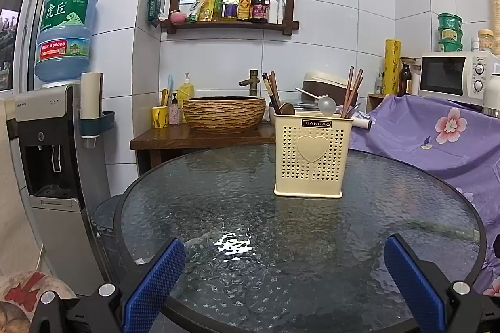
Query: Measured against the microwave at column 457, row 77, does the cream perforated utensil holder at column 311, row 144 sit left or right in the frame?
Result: left
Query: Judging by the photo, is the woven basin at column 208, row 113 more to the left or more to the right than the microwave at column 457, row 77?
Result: left
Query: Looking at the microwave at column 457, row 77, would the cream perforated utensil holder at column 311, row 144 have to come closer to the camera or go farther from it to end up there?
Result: farther
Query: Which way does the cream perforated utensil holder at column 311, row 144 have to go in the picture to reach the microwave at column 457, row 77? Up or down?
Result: up
